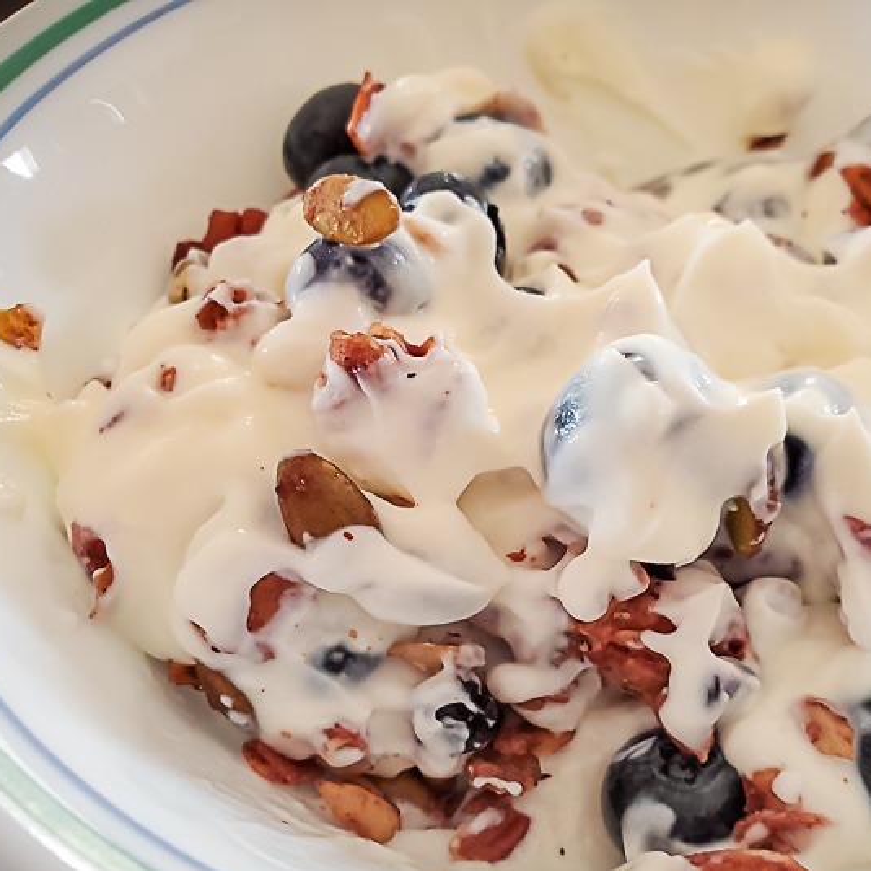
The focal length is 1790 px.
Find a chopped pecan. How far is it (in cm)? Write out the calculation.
Position in the image: (629, 647)
Edges: (616, 598), (655, 712)
Span in pixels = √((655 − 616)² + (712 − 598)²) = 120 px
Physical span ≈ 1.3 cm
Depth = focal length × physical span / span in pixels = 1790 × 1.3 / 120 = 19.4 cm
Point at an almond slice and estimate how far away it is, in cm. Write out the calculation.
Position in the image: (319, 498)
Edges: (277, 474), (375, 526)
Span in pixels = √((375 − 277)² + (526 − 474)²) = 111 px
Physical span ≈ 1.2 cm
Depth = focal length × physical span / span in pixels = 1790 × 1.2 / 111 = 19.4 cm
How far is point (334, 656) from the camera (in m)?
0.19
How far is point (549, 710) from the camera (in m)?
0.20
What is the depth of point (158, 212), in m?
0.23
